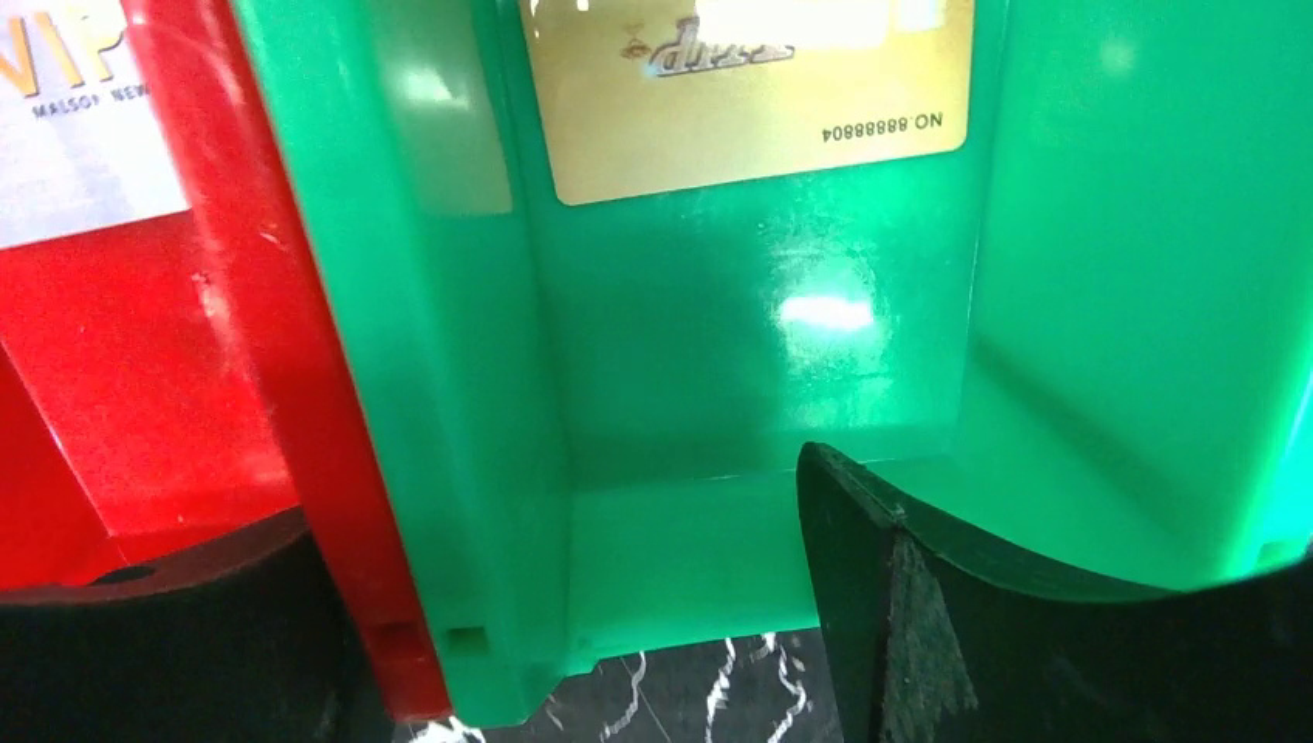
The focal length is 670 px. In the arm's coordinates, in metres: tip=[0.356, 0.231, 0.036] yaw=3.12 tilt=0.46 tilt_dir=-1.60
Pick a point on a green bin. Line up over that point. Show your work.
Green bin: pixel (418, 310)
Where the gripper would land: (624, 420)
Offset right in the image ≈ -0.020 m
Offset up in the image ≈ 0.053 m
Image right, in the arm's axes = (cos(yaw), sin(yaw)) = (cos(3.12), sin(3.12)) = (-1.000, 0.022)
Image up, in the arm's axes = (-sin(yaw), cos(yaw)) = (-0.022, -1.000)
Move = offset right × image right + offset up × image up = -0.020 × (-1.000, 0.022) + 0.053 × (-0.022, -1.000) = (0.019, -0.053) m
Goal = tip + move = (0.356, 0.231) + (0.019, -0.053) = (0.375, 0.178) m
Distance to move = √(0.019² + (-0.053)²) = 0.056 m
Lined up to begin with (within 0.02 m)? 0.056 ≥ 0.02, so no
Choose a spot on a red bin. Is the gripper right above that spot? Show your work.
Red bin: pixel (140, 403)
Where the gripper would land: (624, 420)
Offset right in the image ≈ -0.114 m
Offset up in the image ≈ 0.009 m
Image right, in the arm's axes = (cos(yaw), sin(yaw)) = (cos(3.12), sin(3.12)) = (-1.000, 0.022)
Image up, in the arm's axes = (-sin(yaw), cos(yaw)) = (-0.022, -1.000)
Move = offset right × image right + offset up × image up = -0.114 × (-1.000, 0.022) + 0.009 × (-0.022, -1.000) = (0.114, -0.012) m
Goal = tip + move = (0.356, 0.231) + (0.114, -0.012) = (0.470, 0.219) m
Distance to move = √(0.114² + (-0.012)²) = 0.115 m
Lined up (within 0.02 m)? 0.115 ≥ 0.02, so no
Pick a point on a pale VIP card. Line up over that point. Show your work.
Pale VIP card: pixel (75, 132)
Where the gripper would land: (624, 420)
Offset right in the image ≈ -0.104 m
Offset up in the image ≈ 0.068 m
Image right, in the arm's axes = (cos(yaw), sin(yaw)) = (cos(3.12), sin(3.12)) = (-1.000, 0.022)
Image up, in the arm's axes = (-sin(yaw), cos(yaw)) = (-0.022, -1.000)
Move = offset right × image right + offset up × image up = -0.104 × (-1.000, 0.022) + 0.068 × (-0.022, -1.000) = (0.103, -0.070) m
Goal = tip + move = (0.356, 0.231) + (0.103, -0.070) = (0.459, 0.161) m
Distance to move = √(0.103² + (-0.070)²) = 0.125 m
Lined up to begin with (within 0.02 m)? 0.125 ≥ 0.02, so no
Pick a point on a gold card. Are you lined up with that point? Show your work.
Gold card: pixel (751, 101)
Where the gripper would land: (624, 420)
Offset right in the image ≈ 0.027 m
Offset up in the image ≈ 0.073 m
Image right, in the arm's axes = (cos(yaw), sin(yaw)) = (cos(3.12), sin(3.12)) = (-1.000, 0.022)
Image up, in the arm's axes = (-sin(yaw), cos(yaw)) = (-0.022, -1.000)
Move = offset right × image right + offset up × image up = 0.027 × (-1.000, 0.022) + 0.073 × (-0.022, -1.000) = (-0.029, -0.072) m
Goal = tip + move = (0.356, 0.231) + (-0.029, -0.072) = (0.327, 0.159) m
Distance to move = √((-0.029)² + (-0.072)²) = 0.078 m
Lined up (within 0.02 m)? 0.078 ≥ 0.02, so no
